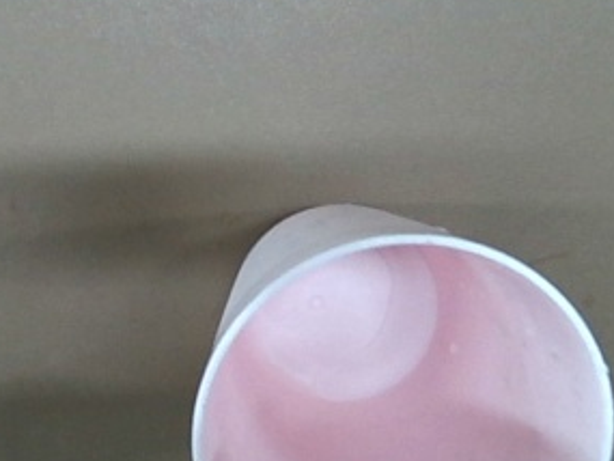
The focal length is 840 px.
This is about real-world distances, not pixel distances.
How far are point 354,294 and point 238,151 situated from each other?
0.05 m

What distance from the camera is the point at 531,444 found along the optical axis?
18.2cm

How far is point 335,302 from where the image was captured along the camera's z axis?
0.23 m

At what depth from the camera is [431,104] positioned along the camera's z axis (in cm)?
22.5

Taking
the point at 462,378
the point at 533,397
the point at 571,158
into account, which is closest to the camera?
the point at 533,397

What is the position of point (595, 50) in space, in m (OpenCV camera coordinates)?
(0.074, -0.047, 0.228)

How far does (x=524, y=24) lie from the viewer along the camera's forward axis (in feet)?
0.73

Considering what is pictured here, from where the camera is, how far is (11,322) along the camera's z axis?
0.22 meters

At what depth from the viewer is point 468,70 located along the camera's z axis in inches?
8.83

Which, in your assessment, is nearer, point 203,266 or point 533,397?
point 533,397

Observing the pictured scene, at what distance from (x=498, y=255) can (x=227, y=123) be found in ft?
0.29

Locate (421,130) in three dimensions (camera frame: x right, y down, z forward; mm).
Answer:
(29, -27, 226)

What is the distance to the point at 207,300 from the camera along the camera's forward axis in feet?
0.75

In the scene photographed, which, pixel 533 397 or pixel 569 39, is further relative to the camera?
pixel 569 39

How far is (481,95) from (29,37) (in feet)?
0.39

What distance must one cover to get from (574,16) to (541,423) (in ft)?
0.35

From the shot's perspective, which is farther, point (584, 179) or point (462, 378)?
point (584, 179)

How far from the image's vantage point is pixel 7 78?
0.21 m

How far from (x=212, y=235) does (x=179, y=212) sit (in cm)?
1.1

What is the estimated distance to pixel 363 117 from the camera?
0.22 m

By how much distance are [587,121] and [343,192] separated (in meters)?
0.07

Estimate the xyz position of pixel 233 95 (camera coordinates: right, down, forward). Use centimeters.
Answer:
(-1.9, -3.5, 21.7)

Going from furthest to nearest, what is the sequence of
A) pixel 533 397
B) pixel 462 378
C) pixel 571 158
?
pixel 571 158
pixel 462 378
pixel 533 397
